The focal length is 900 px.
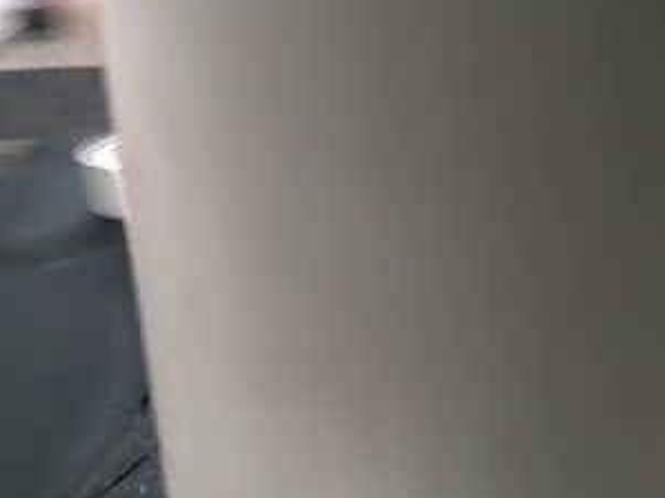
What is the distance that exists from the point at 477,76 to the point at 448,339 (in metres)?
0.015

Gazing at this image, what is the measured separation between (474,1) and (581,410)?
0.92 inches

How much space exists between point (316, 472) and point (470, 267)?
1.8 cm

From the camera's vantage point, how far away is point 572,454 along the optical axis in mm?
51

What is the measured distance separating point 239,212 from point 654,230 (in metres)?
0.022

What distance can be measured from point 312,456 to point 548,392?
0.016 meters

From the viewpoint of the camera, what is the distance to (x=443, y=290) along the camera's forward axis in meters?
0.048

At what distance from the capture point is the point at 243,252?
0.171ft

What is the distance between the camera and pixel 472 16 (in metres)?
0.042

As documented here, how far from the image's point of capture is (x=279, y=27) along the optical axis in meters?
0.045

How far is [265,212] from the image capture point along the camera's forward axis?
0.050 m

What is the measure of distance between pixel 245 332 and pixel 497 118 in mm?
21

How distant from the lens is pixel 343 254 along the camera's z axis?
4.9 centimetres

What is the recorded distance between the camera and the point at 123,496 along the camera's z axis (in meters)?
0.071

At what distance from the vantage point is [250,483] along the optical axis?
0.059 meters

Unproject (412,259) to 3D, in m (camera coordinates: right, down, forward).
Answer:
(0.004, 0.001, 0.048)

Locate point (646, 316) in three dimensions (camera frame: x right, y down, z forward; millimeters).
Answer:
(17, 4, 47)

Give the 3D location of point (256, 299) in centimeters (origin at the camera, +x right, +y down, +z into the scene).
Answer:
(-0.4, 0.3, 5.3)
